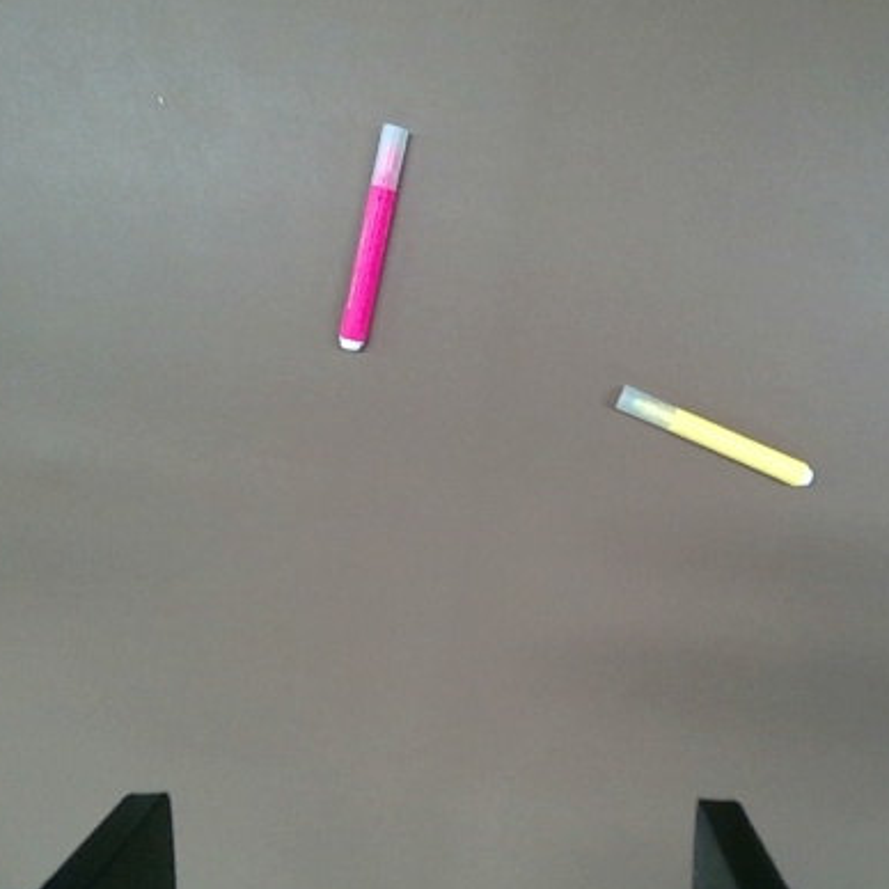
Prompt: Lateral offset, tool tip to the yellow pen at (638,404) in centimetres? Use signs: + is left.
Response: -10.0

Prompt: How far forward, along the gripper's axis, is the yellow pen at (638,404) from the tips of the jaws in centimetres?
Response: 40.5

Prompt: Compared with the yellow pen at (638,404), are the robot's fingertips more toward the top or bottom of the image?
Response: bottom

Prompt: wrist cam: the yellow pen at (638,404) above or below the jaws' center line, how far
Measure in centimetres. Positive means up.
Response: 7.2

